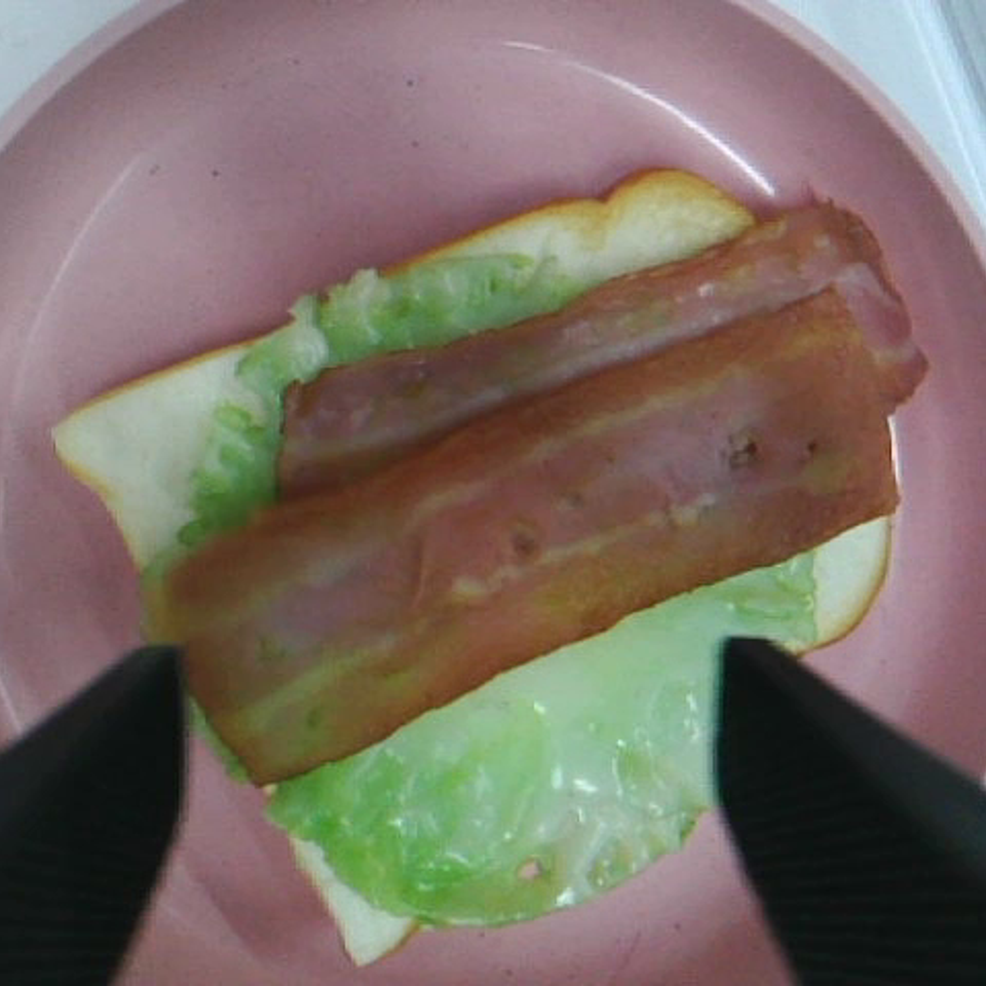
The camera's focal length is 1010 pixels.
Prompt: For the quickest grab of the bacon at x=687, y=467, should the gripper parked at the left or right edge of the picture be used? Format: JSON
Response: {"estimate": "right"}

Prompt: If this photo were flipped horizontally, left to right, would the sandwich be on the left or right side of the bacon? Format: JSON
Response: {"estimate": "right"}

